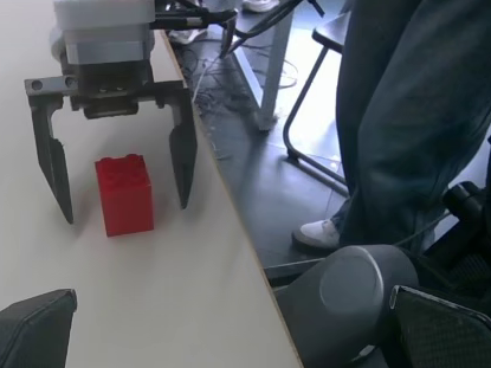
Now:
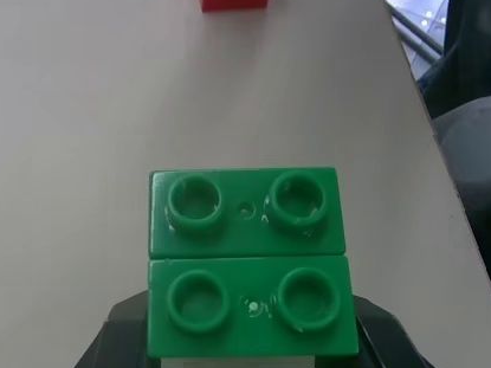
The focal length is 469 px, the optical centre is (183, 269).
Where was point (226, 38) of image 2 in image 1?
[126, 255]
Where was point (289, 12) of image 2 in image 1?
[170, 229]
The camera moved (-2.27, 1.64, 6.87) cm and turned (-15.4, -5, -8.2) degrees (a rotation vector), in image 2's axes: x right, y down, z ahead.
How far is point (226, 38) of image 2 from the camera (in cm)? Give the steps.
In image 1: (126, 255)
Lens distortion: small
Without the rotation = (126, 255) rotated by (15.4, 5, 8.2) degrees = (178, 120)
Parallax in y = 120 − 38 = 82 px
Pixels from centre = 120 − 269 = -149 px
Depth = (focal length × move down − pixels from centre × move ahead) / parallax = (469 × 1.64 − (-149) × 6.87) / 82 = (769.16 − (-1023.63)) / 82 = 1792.79 / 82 = 21.9 cm
